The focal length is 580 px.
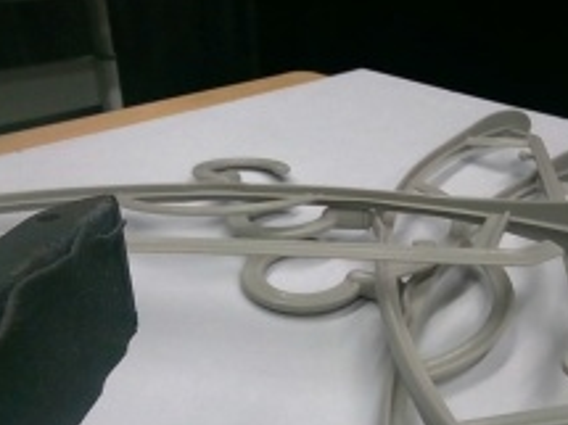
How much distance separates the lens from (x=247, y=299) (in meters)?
0.281

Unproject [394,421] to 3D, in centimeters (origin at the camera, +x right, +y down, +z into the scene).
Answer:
(4.0, 7.6, 20.1)

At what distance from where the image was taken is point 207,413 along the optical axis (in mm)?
217

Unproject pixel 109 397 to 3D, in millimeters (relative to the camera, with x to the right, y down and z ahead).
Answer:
(-65, 71, 225)

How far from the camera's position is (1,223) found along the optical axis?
35.1 cm

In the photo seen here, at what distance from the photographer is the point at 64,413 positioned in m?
0.077

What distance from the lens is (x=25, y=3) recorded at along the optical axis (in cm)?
168.2

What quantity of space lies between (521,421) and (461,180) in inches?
10.25

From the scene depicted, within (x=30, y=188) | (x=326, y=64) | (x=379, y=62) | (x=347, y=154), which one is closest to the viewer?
(x=30, y=188)

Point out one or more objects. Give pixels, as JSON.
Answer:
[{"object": "hangers", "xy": [437, 207]}]

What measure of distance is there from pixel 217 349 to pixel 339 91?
0.420 metres

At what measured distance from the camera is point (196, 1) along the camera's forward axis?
189.0 centimetres

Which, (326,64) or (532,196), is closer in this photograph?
(532,196)

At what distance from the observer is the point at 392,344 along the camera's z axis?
22.0 cm

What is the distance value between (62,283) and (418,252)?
0.628ft

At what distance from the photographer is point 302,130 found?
503 mm

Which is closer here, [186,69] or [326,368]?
[326,368]

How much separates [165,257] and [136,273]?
19mm
